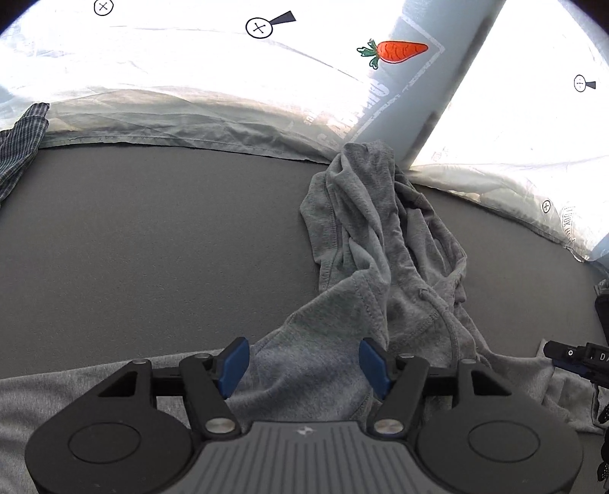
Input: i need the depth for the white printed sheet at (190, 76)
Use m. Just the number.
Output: 0.253
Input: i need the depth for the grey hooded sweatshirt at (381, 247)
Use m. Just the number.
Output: 0.203
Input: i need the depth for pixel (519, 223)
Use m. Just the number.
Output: 0.406
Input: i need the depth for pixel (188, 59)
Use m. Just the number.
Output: 0.231
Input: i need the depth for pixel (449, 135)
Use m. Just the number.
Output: 0.295
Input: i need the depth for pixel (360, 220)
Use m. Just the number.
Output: 0.221
